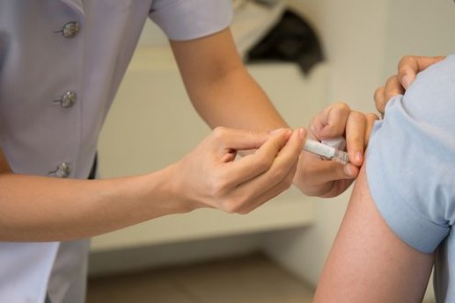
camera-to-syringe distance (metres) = 1.63
